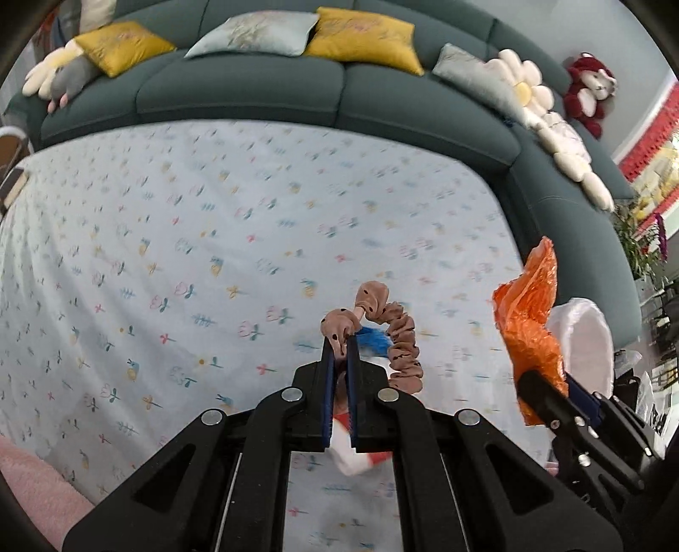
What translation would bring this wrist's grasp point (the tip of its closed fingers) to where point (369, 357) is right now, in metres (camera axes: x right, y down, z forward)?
(0.027, 0.040, 0.100)

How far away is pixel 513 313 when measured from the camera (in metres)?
0.11

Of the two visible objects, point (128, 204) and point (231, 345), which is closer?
point (231, 345)

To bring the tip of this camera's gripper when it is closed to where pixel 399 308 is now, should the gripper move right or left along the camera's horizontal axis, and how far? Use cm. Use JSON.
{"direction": "right", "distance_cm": 3.4}

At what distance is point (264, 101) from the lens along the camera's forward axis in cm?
61.8

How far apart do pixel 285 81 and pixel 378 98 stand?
0.28 metres

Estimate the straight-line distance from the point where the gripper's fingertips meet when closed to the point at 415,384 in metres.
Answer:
0.05

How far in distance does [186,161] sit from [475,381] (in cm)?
45.9

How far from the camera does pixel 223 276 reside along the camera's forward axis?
0.24 meters

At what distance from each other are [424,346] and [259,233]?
0.685 ft

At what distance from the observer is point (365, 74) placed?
665 mm

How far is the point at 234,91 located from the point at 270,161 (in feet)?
1.68

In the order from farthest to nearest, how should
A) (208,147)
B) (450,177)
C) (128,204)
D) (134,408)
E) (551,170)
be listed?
(551,170)
(450,177)
(208,147)
(128,204)
(134,408)

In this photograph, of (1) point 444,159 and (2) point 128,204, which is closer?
(2) point 128,204

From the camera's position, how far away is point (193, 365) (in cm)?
19.3

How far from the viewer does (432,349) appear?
24.9 centimetres

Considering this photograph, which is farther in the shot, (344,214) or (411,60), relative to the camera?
(411,60)

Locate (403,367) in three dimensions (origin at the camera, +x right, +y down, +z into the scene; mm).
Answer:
(35, 51, 138)

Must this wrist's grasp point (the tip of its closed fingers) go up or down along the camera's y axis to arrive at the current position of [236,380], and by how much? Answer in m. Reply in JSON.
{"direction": "down", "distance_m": 0.054}

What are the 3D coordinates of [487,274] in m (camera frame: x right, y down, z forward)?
(0.197, -0.003, 0.313)

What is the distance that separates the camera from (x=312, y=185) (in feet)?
1.04

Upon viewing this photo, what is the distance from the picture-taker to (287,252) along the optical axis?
266 mm

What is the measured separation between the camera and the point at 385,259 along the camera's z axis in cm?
28.7

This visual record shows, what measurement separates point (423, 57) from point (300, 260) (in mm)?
1212

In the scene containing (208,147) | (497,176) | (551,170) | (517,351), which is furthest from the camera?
(497,176)

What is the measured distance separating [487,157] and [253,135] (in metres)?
0.82

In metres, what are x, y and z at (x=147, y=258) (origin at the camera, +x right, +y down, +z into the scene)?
(-0.208, -0.019, 0.225)
